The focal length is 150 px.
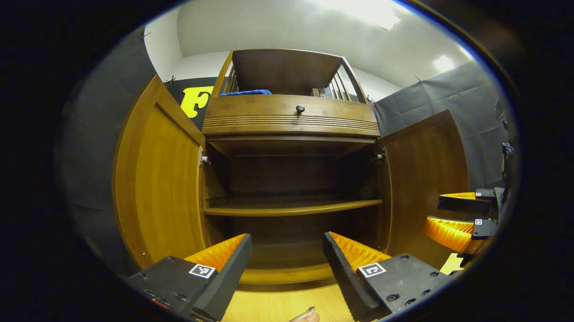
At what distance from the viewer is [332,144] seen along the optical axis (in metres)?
0.477

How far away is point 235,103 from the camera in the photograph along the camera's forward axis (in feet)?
1.356

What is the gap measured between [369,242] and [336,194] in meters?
0.359

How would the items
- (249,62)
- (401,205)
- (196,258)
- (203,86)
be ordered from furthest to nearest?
(203,86) → (249,62) → (401,205) → (196,258)

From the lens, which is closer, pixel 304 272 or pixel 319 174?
pixel 304 272

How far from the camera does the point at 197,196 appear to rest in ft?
1.014

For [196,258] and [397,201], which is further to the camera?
[397,201]

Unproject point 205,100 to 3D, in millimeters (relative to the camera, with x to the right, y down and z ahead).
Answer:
(-557, -482, 857)

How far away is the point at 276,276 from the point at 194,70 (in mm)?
1802

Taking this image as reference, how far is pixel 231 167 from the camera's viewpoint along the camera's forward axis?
709 mm

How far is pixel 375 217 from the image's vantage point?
16.56 inches

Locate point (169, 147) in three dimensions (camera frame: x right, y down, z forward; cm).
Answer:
(-19.2, -2.6, 19.3)

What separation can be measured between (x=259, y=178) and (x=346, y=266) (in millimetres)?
679

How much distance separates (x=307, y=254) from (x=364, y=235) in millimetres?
285

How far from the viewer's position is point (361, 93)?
1.661 feet

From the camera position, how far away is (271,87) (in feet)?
2.884

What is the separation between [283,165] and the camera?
74.9 centimetres
